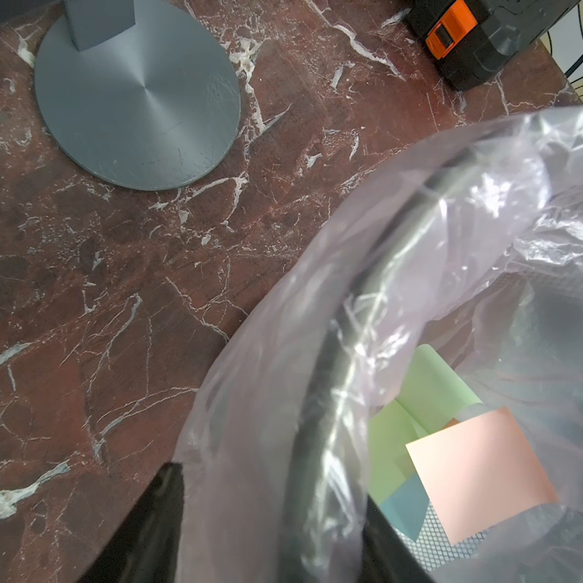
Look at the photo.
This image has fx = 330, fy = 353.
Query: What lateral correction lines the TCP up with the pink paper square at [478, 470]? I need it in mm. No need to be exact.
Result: right: 142
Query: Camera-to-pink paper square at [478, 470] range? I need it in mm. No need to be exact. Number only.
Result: 204
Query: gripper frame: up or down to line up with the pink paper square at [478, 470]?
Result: down
